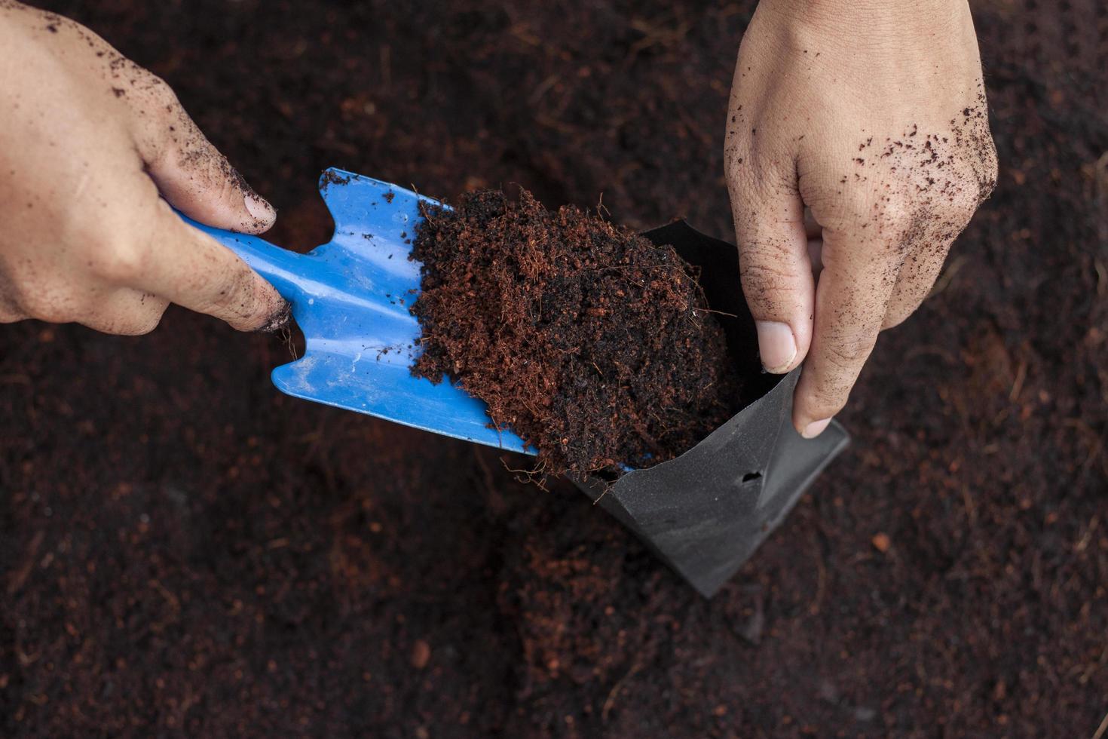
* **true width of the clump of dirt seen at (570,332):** 6 centimetres.
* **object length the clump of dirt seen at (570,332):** 10 centimetres.
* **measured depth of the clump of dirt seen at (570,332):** 29 centimetres.
